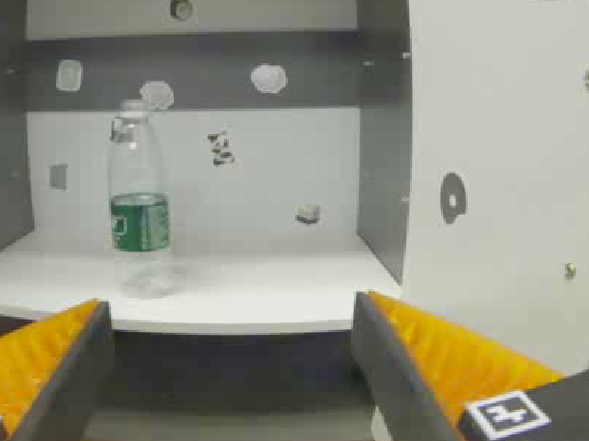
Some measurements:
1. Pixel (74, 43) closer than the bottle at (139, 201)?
no
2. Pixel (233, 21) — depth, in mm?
~599 millimetres
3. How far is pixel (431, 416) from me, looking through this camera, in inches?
~3.7 inches
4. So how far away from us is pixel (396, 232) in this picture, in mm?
~541 millimetres
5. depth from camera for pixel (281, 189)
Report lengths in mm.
~692 millimetres
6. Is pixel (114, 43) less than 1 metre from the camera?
yes
